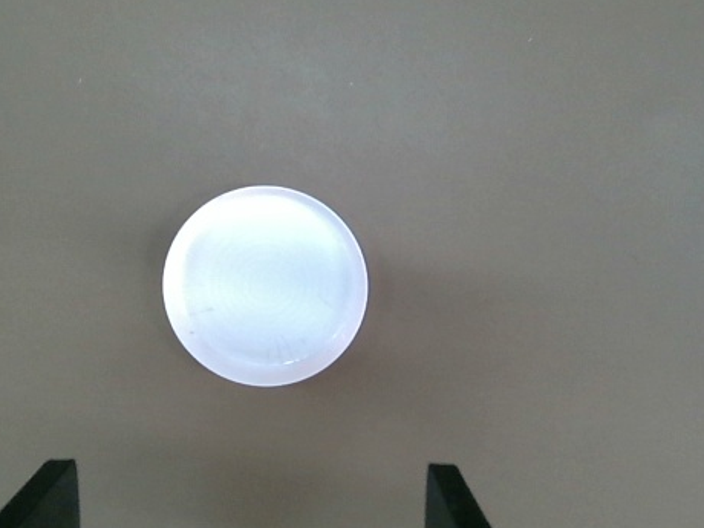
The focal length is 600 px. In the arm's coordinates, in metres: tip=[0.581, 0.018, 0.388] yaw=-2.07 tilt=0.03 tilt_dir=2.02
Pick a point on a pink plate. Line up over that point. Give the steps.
Pink plate: at (265, 283)
Going straight down, the gripper lands at: (289, 268)
Gap right in the picture ≈ -0.022 m
Gap up in the picture ≈ -0.013 m
Picture right, in the arm's axes = (cos(yaw), sin(yaw)) = (cos(-2.07), sin(-2.07)) = (-0.479, -0.878)
Picture up, in the arm's axes = (-sin(yaw), cos(yaw)) = (0.878, -0.479)
Move = gap right · picture right + gap up · picture up = -0.022 · (-0.479, -0.878) + (-0.013) · (0.878, -0.479) = (-0.001, 0.026) m
Goal = tip + move = (0.581, 0.018) + (-0.001, 0.026) = (0.580, 0.044) m
Length of the move = √((-0.001)² + 0.026²) = 0.026 m
Lined up already (within 0.02 m)? 0.026 ≥ 0.02, so no
